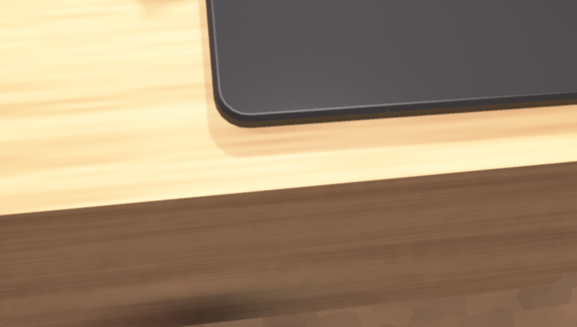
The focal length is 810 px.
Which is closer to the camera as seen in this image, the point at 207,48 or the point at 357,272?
the point at 207,48

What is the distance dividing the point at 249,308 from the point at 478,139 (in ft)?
0.816

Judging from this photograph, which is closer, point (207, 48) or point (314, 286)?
point (207, 48)

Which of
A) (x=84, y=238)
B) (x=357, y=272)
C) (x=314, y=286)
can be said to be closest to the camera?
(x=84, y=238)

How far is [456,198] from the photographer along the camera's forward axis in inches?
10.33

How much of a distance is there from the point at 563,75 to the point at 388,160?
0.057m

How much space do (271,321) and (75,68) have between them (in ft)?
0.987

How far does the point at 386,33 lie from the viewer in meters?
0.234

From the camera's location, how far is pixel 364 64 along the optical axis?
0.757 ft

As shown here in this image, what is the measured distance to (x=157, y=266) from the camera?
0.310m

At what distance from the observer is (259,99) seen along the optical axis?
0.739 ft

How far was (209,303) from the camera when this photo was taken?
419 millimetres

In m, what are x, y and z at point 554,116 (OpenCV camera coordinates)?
(0.079, -0.014, 0.239)

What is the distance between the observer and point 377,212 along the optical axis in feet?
0.878

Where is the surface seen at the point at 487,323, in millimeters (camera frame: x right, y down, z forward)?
(126, 101, 511)

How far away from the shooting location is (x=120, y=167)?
22.5 cm

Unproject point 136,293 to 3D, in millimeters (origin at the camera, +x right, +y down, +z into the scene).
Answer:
(-68, 59, 365)

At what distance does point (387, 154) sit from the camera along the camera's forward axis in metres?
0.232

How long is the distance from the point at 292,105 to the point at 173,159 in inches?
1.44

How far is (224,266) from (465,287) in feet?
0.661

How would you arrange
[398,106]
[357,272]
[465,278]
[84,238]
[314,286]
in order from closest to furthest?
[398,106] < [84,238] < [357,272] < [314,286] < [465,278]

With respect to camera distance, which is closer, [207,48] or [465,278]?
[207,48]

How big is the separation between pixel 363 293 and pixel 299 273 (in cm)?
9.7
